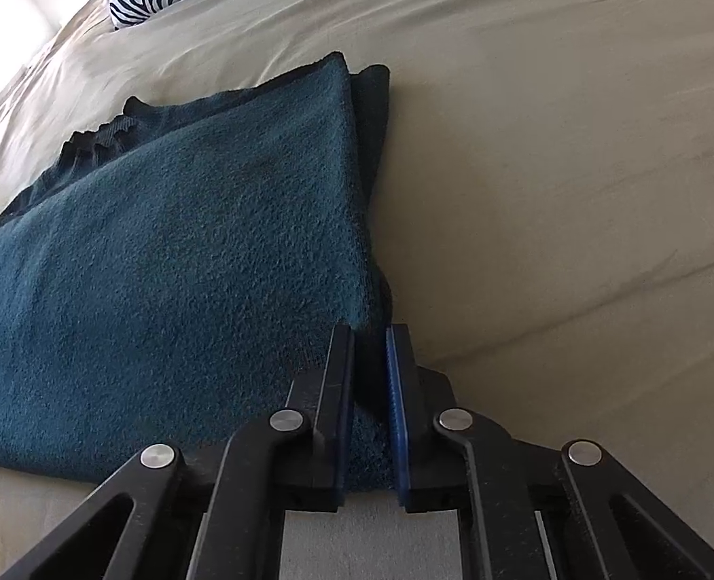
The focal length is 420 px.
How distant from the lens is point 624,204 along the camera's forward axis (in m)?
0.152

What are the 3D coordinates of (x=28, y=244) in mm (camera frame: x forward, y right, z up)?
(267, -274, 25)

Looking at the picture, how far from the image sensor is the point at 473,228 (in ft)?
0.558

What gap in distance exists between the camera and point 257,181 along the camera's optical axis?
0.202 metres

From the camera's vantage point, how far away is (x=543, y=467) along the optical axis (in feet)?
0.226

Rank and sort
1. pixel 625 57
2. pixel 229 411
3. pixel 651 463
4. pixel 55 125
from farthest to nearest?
pixel 55 125 → pixel 625 57 → pixel 229 411 → pixel 651 463

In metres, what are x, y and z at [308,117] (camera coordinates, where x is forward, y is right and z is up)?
(0.217, -0.028, 0.095)

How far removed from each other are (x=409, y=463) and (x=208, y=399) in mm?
106

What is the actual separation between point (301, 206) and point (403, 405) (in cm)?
11.7

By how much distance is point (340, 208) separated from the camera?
171 millimetres

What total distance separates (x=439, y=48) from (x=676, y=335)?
0.226 m

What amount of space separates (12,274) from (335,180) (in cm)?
28.6

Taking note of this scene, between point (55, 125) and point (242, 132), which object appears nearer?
point (242, 132)

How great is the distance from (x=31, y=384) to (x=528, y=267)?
277 mm

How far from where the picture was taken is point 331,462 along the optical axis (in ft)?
0.243

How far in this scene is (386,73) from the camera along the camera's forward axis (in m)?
0.231

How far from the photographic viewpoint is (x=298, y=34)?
1.014 feet

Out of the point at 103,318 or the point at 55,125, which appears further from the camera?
the point at 55,125

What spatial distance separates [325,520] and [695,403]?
0.137 metres

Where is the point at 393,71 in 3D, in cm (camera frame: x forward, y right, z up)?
(24.0, 2.3, 13.9)

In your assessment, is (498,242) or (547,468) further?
(498,242)

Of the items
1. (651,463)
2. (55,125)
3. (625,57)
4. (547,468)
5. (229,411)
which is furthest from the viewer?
(55,125)

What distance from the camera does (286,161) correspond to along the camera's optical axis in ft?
0.662
